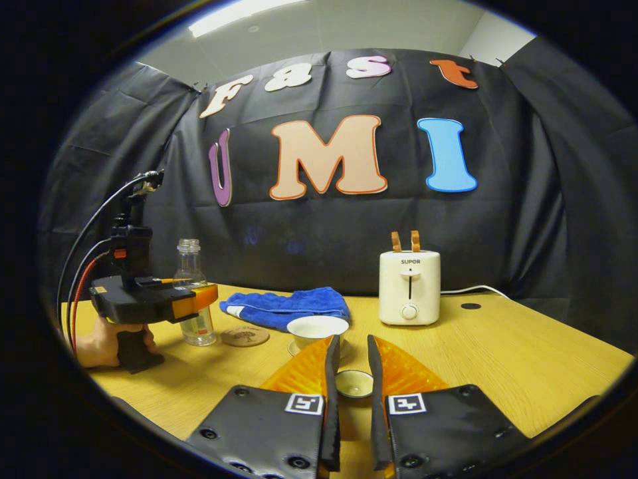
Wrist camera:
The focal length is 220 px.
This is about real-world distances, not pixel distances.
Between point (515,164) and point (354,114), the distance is 599 mm.
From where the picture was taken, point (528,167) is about 402 mm away.
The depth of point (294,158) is 674 mm.
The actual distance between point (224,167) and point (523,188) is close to 1026 mm.
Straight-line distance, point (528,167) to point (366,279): 731 mm.
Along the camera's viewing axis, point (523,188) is 421 mm out.
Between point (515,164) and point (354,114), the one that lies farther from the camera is point (354,114).
